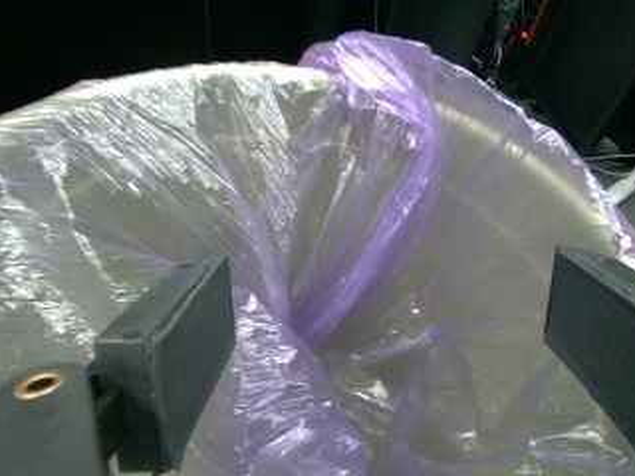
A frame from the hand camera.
1. distance from the crumpled purple bag at column 370, row 179 to point column 300, row 308?
about 6 cm
2. Distance of the crumpled purple bag at column 370, row 179 from the lens?
about 18 cm
3. Give me the range from the camera to point column 322, row 195.
about 18 cm
4. Quick one: how much further out is point column 300, row 308 than point column 72, row 219?
about 6 cm
5. Say the depth of point column 493, row 258.
about 17 cm
6. How far does point column 145, row 82 lie from the point of view of this shot?
about 16 cm
